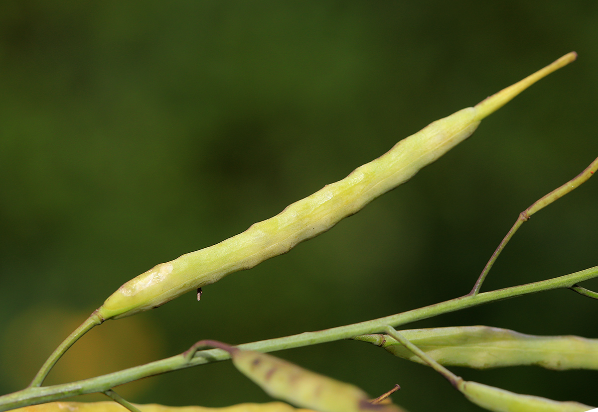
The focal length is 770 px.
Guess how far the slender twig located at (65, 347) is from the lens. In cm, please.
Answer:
About 7.0 cm
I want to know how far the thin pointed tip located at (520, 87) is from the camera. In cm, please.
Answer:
About 7.1 cm
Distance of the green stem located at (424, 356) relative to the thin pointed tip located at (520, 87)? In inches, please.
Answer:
About 1.0 in
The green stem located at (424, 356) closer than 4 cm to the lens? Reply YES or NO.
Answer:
NO
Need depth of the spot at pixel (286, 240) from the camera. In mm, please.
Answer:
About 73 mm
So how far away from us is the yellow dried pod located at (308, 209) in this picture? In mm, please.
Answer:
About 73 mm
